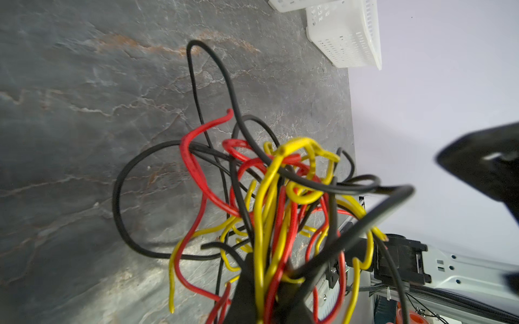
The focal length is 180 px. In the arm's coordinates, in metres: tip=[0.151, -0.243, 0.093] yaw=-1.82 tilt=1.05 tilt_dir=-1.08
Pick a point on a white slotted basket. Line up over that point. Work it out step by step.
White slotted basket: at (343, 22)
Spot straight below the gripper: (179, 240)
Offset right in the picture ≈ 0.211 m
Offset up in the picture ≈ 0.294 m
Picture right, in the arm's axes = (cos(yaw), sin(yaw)) = (cos(-1.82), sin(-1.82)) = (-0.247, -0.969)
Picture up, in the arm's axes = (-sin(yaw), cos(yaw)) = (0.969, -0.247)
Move = offset right × picture right + offset up × picture up = 0.211 × (-0.247, -0.969) + 0.294 × (0.969, -0.247) = (0.233, -0.277) m
New position = tip + move = (0.151, -0.243) + (0.233, -0.277) = (0.384, -0.520) m
Distance to move = √(0.233² + (-0.277)²) = 0.362 m
Lined up already (within 0.02 m)? 0.362 ≥ 0.02, so no
